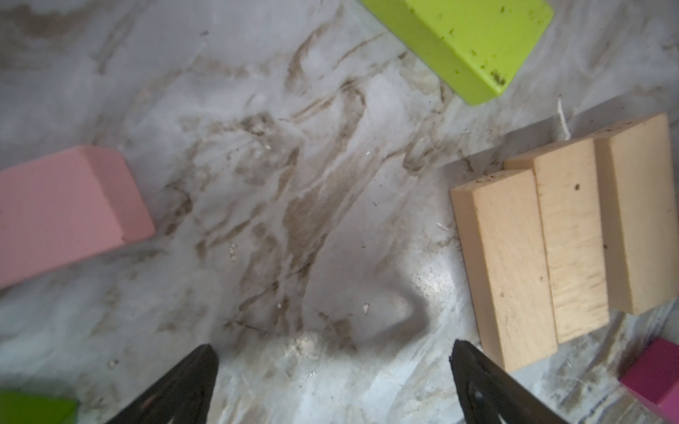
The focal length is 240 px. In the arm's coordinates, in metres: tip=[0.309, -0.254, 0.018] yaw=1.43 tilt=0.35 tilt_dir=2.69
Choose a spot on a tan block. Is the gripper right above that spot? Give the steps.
Tan block: pixel (496, 202)
Spot straight below the gripper: (330, 344)
Offset right in the picture ≈ 0.059 m
Offset up in the picture ≈ 0.059 m
Picture right, in the arm's axes = (cos(yaw), sin(yaw)) = (cos(1.43), sin(1.43)) = (0.140, 0.990)
Picture up, in the arm's axes = (-sin(yaw), cos(yaw)) = (-0.990, 0.140)
Move = offset right * picture right + offset up * picture up = 0.059 * (0.140, 0.990) + 0.059 * (-0.990, 0.140) = (-0.050, 0.067) m
Goal = tip + move = (0.309, -0.254) + (-0.050, 0.067) = (0.259, -0.187) m
Distance to move = sqrt((-0.050)^2 + 0.067^2) = 0.084 m
Lined up (within 0.02 m)? 0.084 >= 0.02, so no
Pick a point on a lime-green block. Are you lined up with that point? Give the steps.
Lime-green block: pixel (475, 39)
Spot straight below the gripper: (330, 344)
Offset right in the picture ≈ 0.045 m
Offset up in the picture ≈ 0.107 m
Picture right, in the arm's axes = (cos(yaw), sin(yaw)) = (cos(1.43), sin(1.43)) = (0.140, 0.990)
Picture up, in the arm's axes = (-sin(yaw), cos(yaw)) = (-0.990, 0.140)
Move = offset right * picture right + offset up * picture up = 0.045 * (0.140, 0.990) + 0.107 * (-0.990, 0.140) = (-0.100, 0.060) m
Goal = tip + move = (0.309, -0.254) + (-0.100, 0.060) = (0.209, -0.194) m
Distance to move = sqrt((-0.100)^2 + 0.060^2) = 0.117 m
Lined up (within 0.02 m)? 0.117 >= 0.02, so no
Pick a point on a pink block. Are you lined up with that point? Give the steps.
Pink block: pixel (74, 212)
Spot straight below the gripper: (330, 344)
Offset right in the picture ≈ -0.078 m
Offset up in the picture ≈ 0.057 m
Picture right, in the arm's axes = (cos(yaw), sin(yaw)) = (cos(1.43), sin(1.43)) = (0.140, 0.990)
Picture up, in the arm's axes = (-sin(yaw), cos(yaw)) = (-0.990, 0.140)
Move = offset right * picture right + offset up * picture up = -0.078 * (0.140, 0.990) + 0.057 * (-0.990, 0.140) = (-0.067, -0.069) m
Goal = tip + move = (0.309, -0.254) + (-0.067, -0.069) = (0.242, -0.323) m
Distance to move = sqrt((-0.067)^2 + (-0.069)^2) = 0.096 m
Lined up (within 0.02 m)? 0.096 >= 0.02, so no
